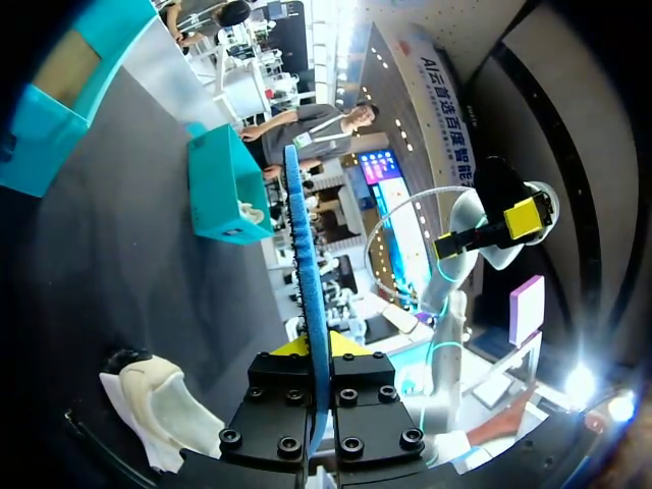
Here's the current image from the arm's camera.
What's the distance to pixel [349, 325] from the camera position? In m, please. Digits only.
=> 3.08
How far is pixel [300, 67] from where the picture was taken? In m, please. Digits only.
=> 4.65
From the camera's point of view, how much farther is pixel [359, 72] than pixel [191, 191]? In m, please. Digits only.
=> 4.85
